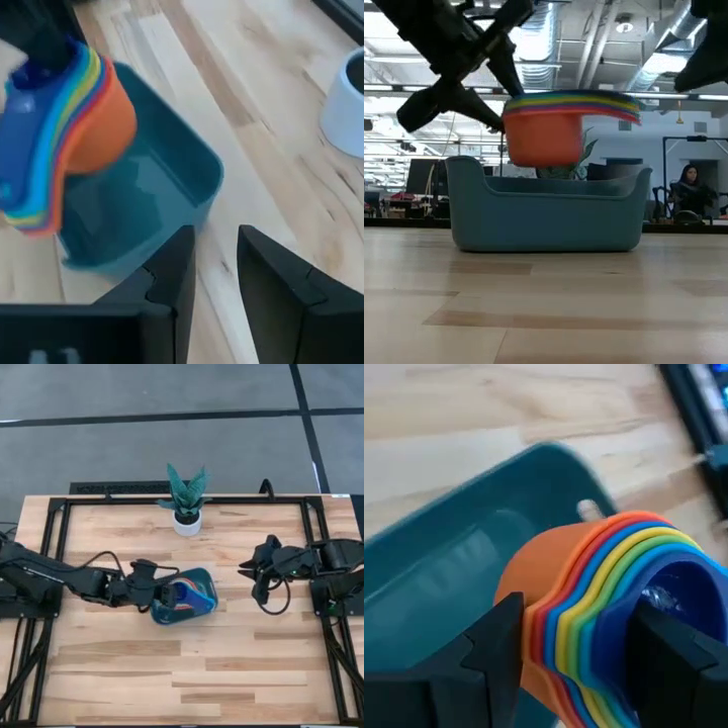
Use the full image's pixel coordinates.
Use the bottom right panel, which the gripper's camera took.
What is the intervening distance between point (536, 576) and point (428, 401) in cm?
21.6

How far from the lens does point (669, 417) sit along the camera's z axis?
0.536 m

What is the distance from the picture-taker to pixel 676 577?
0.120m

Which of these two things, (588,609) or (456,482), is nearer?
(588,609)

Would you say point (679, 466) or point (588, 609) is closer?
point (588, 609)

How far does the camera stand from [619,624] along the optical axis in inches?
3.58

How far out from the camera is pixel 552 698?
0.103m

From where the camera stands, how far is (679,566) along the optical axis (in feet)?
0.371

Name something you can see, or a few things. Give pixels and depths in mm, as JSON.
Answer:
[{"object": "measuring cups", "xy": [636, 601], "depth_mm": 96}]

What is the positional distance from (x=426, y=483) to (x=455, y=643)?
199 millimetres

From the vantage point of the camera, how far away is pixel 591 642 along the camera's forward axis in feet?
0.288

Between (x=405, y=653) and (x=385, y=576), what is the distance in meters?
0.048

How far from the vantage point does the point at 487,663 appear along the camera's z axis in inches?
2.38

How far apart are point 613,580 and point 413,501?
184 millimetres

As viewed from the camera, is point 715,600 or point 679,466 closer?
point 715,600

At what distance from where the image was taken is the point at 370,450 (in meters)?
0.223

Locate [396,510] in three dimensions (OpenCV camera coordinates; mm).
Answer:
(-103, -25, 224)

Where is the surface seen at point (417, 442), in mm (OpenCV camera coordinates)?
(-98, -79, 247)
